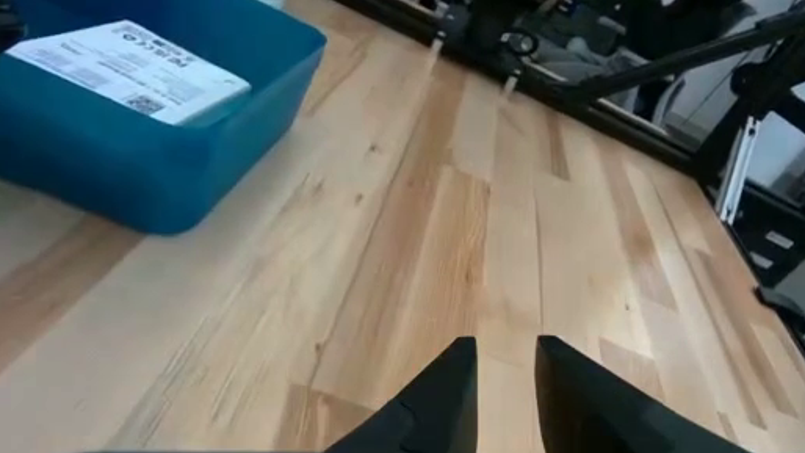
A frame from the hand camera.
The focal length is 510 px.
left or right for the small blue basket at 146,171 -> Left.
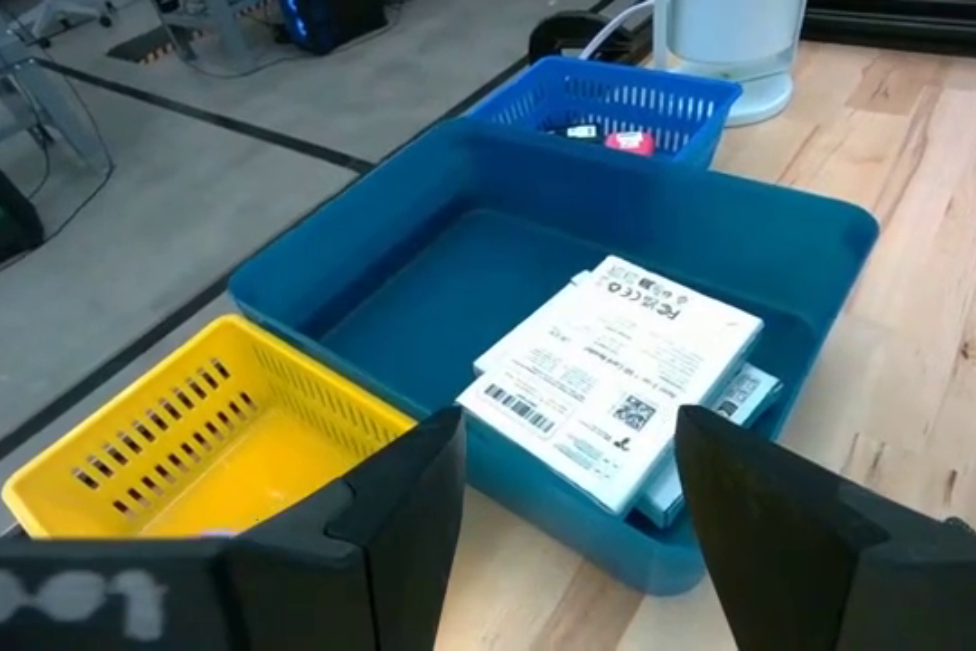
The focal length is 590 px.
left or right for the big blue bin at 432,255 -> Left.
